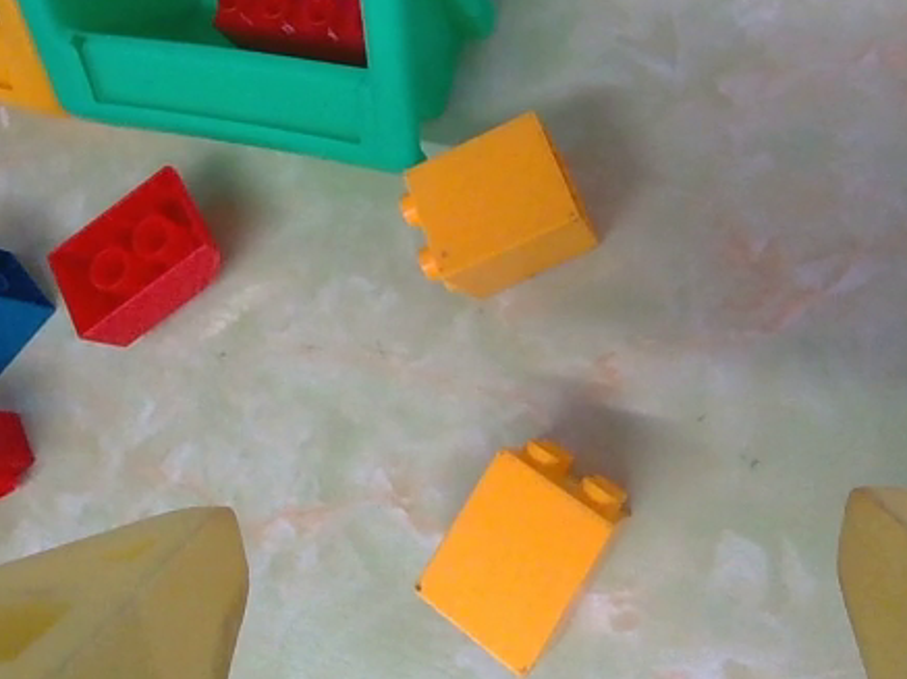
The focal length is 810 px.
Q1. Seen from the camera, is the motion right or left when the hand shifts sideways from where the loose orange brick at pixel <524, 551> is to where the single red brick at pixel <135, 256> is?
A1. Left

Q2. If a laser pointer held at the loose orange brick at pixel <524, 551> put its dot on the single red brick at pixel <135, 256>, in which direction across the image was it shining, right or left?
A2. Left

